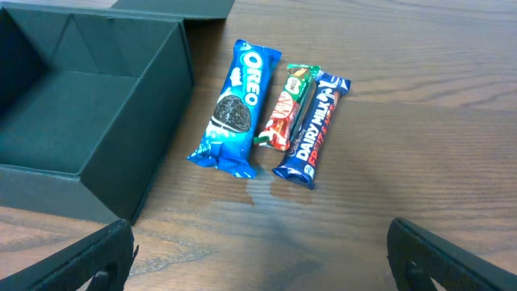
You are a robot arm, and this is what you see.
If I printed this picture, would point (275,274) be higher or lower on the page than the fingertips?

lower

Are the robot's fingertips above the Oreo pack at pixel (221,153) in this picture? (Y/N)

N

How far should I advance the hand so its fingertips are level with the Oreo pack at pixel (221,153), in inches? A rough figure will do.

5 in

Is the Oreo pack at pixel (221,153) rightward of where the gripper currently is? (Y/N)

N

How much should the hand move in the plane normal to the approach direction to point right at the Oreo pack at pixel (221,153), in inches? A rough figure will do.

left: 1 in, down: 1 in

